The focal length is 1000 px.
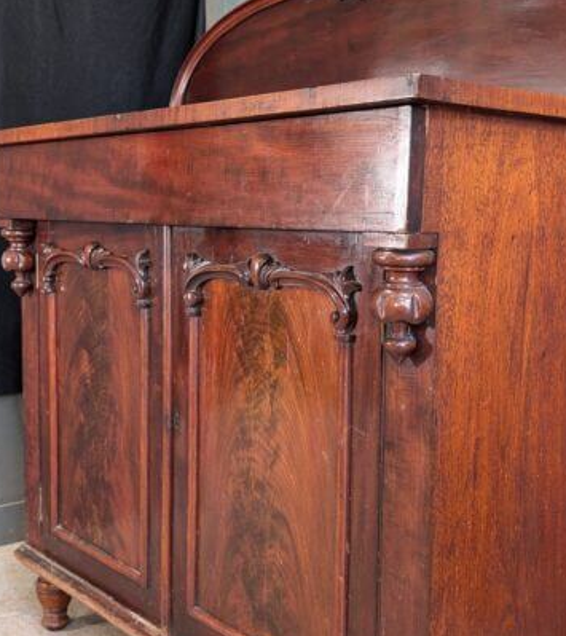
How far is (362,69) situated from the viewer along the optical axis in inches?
81.9

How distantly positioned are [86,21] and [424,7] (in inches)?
46.0

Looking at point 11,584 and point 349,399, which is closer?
point 349,399

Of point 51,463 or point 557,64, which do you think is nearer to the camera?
point 557,64

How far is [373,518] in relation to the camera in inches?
55.3

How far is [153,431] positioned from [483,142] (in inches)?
33.1

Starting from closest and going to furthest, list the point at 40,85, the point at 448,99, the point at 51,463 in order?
the point at 448,99 < the point at 51,463 < the point at 40,85

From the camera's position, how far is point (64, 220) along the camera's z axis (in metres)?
2.04

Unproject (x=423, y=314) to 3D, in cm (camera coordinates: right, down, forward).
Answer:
(18, 0, 128)

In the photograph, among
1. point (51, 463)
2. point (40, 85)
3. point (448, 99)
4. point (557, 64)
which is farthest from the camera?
point (40, 85)

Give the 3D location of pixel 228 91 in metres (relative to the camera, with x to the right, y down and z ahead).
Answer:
(-0.13, -0.53, 2.40)

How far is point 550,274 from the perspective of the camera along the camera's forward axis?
146 cm

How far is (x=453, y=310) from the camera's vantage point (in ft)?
4.34

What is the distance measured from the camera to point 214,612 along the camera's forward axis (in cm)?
171

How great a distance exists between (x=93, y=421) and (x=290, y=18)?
0.98 m

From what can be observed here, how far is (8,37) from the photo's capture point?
8.73 ft

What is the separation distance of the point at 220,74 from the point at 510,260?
1.23 meters

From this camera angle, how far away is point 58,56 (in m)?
2.75

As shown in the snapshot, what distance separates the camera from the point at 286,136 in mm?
1434

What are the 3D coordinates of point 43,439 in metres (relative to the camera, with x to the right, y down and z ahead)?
(-0.54, 0.27, 2.22)

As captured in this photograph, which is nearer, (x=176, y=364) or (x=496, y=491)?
(x=496, y=491)

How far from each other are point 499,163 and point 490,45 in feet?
1.87

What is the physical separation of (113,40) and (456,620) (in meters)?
2.02
